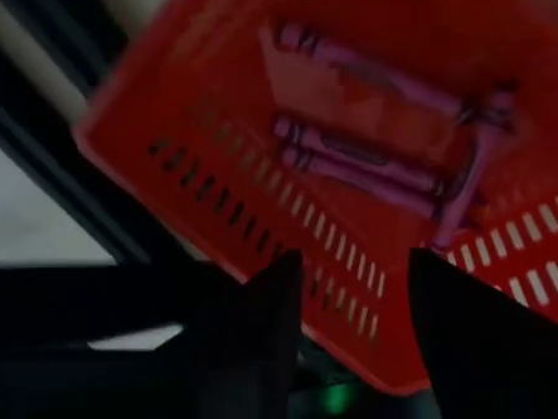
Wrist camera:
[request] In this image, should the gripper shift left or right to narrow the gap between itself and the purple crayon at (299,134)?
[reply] Left
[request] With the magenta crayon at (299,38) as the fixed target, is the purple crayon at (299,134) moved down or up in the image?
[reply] Up
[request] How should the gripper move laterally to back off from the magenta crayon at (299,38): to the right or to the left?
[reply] Right
